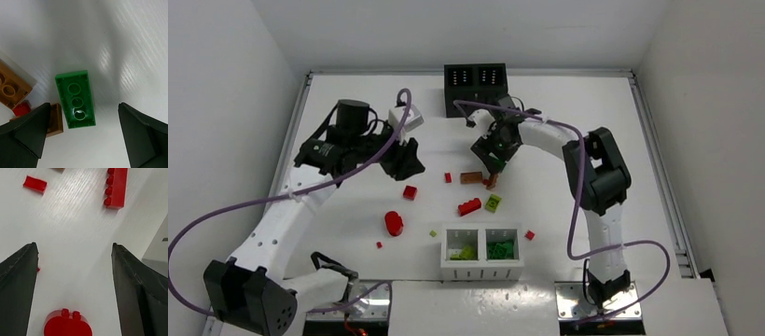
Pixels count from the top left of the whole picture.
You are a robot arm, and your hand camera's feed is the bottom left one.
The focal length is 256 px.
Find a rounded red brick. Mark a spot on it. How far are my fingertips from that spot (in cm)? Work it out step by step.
Where the fingertips would meet: at (73, 250), depth ~ 14.9 cm
Rounded red brick: at (68, 330), depth ~ 32.7 cm
Forward = object depth - fingertip depth = 32.7 - 14.9 = 17.8 cm
Right of the fingertips ~ -1.5 cm
Down from the fingertips ~ 12.6 cm
Straight-line distance = sqrt(forward**2 + right**2 + down**2) = sqrt(17.8**2 + (-1.5)**2 + 12.6**2) = 21.9 cm
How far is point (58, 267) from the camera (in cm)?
36.3
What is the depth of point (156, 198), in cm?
39.3
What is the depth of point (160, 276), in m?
0.095
